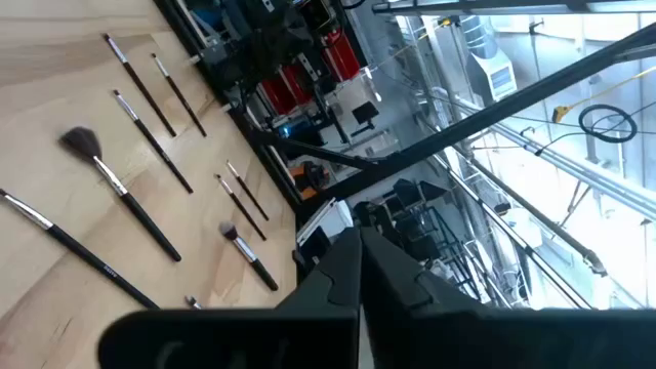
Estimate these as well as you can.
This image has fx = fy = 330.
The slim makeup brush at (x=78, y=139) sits 29.1 centimetres from the gripper's fingertips.
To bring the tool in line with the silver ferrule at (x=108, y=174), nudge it left.
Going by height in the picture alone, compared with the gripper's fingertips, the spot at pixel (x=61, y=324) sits lower.
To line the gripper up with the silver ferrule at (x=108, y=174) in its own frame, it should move 21.1 centimetres to the left and 3.5 centimetres down.
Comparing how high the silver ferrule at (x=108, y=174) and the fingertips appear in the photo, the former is higher.
